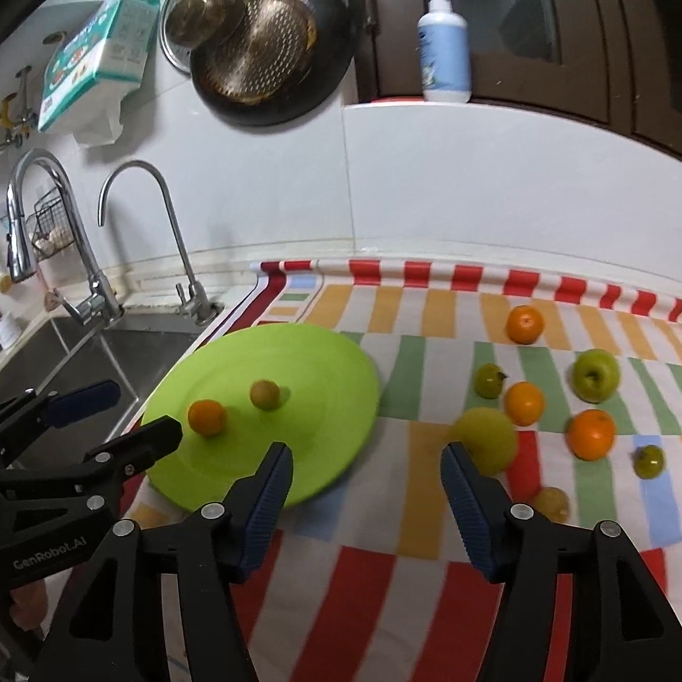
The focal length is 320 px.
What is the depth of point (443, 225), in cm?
38.3
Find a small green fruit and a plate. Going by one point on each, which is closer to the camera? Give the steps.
Small green fruit: pixel (488, 380), depth ≈ 25.6 cm
Plate: pixel (328, 382), depth ≈ 28.3 cm
Depths: 25.6 < 28.3
Closer to the camera: small green fruit
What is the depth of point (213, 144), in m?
0.352
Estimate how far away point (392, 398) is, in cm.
27.7
